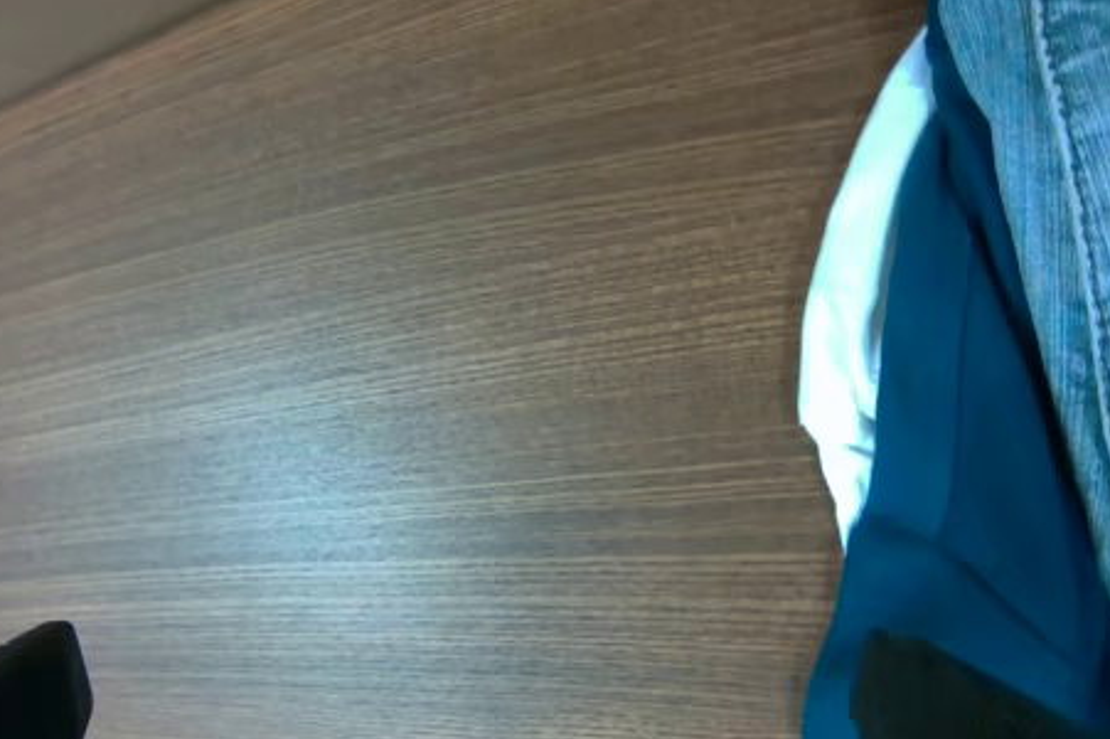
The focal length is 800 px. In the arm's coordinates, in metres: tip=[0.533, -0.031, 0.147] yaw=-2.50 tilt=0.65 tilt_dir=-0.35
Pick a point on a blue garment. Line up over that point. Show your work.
Blue garment: pixel (941, 597)
Spot straight below the gripper: (691, 542)
Offset right in the picture ≈ 0.063 m
Offset up in the picture ≈ -0.008 m
Picture right, in the arm's axes = (cos(yaw), sin(yaw)) = (cos(-2.50), sin(-2.50)) = (-0.801, -0.598)
Picture up, in the arm's axes = (-sin(yaw), cos(yaw)) = (0.598, -0.801)
Move = offset right × picture right + offset up × picture up = 0.063 × (-0.801, -0.598) + (-0.008) × (0.598, -0.801) = (-0.055, -0.031) m
New position = tip + move = (0.533, -0.031) + (-0.055, -0.031) = (0.478, -0.062) m
Distance to move = √((-0.055)² + (-0.031)²) = 0.063 m
Lined up to begin with (within 0.02 m)? 0.063 ≥ 0.02, so no
